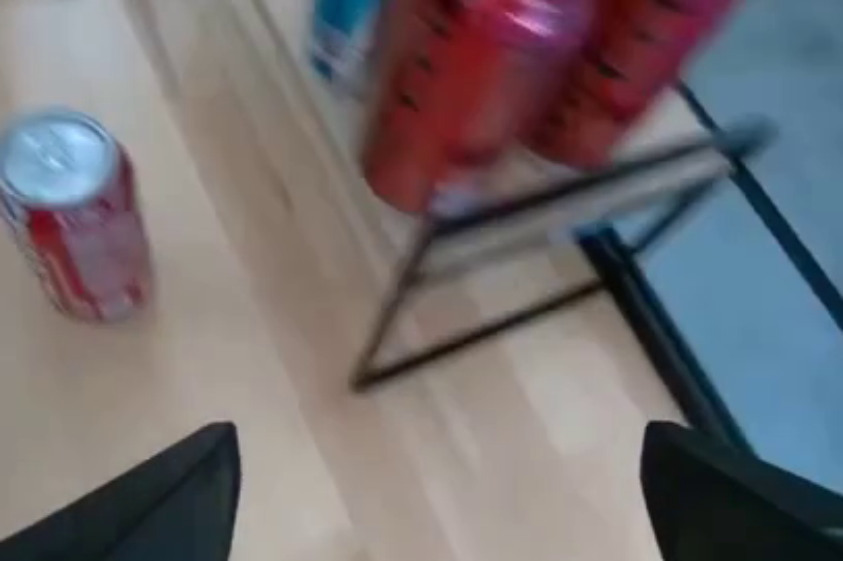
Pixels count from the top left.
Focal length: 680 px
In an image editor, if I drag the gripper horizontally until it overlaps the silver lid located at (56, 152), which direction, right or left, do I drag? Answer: Left.
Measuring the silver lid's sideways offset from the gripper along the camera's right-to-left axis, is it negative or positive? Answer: Positive.
